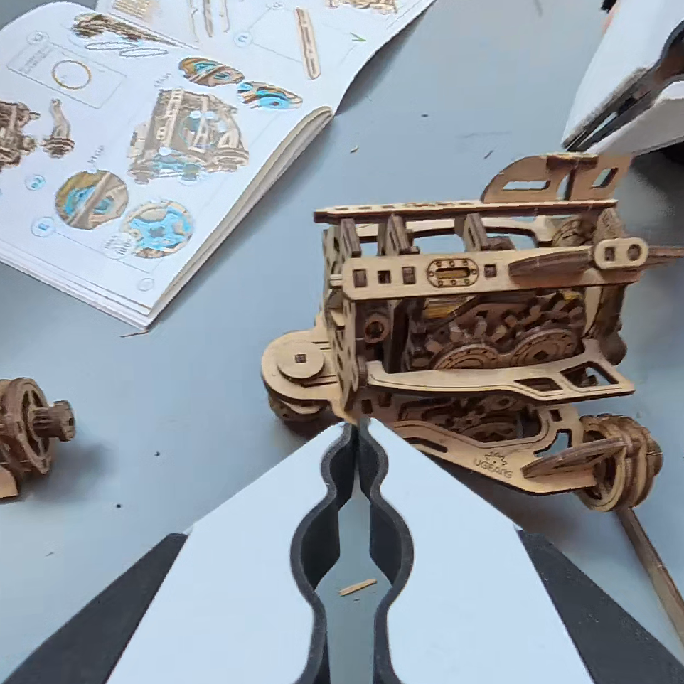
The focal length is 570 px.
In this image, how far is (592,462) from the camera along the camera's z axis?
0.162 meters

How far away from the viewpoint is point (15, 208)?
257mm

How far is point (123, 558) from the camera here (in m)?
0.171

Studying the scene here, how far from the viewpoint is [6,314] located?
0.748ft

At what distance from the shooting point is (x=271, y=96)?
29.9cm

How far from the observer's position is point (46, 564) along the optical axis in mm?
169

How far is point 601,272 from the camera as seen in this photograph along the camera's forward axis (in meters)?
0.156

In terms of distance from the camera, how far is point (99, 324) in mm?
228

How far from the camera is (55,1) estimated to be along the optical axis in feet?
1.073
